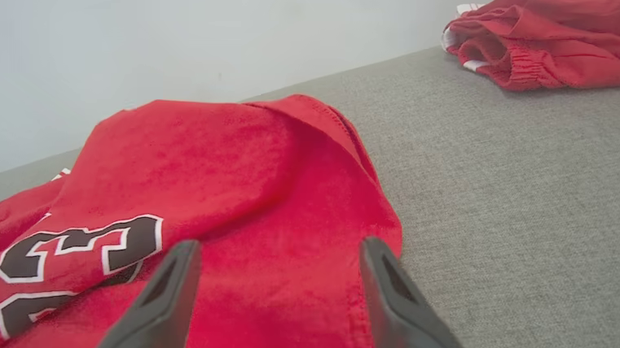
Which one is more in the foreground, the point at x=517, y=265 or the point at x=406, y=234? Looks like the point at x=517, y=265.
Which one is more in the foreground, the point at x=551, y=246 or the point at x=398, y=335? Looks like the point at x=398, y=335.
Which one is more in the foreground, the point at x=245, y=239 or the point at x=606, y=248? Looks like the point at x=606, y=248.
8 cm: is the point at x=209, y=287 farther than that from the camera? Yes.
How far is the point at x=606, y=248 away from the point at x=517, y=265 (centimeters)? 4 cm
